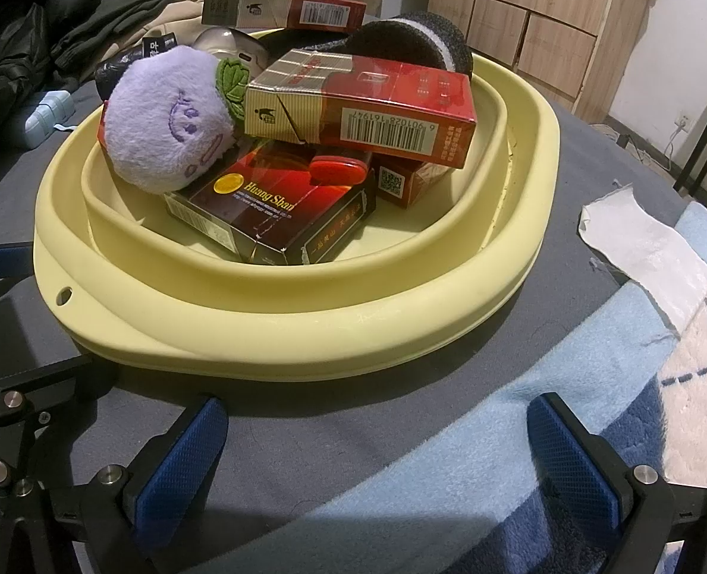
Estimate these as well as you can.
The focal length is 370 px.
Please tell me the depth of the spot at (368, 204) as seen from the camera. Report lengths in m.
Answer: ~0.151 meters
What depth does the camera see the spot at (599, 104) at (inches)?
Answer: ~55.4 inches
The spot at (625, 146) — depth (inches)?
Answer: ~50.2 inches
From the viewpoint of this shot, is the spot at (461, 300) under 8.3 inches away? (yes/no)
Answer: yes
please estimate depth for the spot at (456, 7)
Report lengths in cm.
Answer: ~157.1 centimeters
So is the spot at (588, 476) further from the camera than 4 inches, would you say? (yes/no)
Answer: no
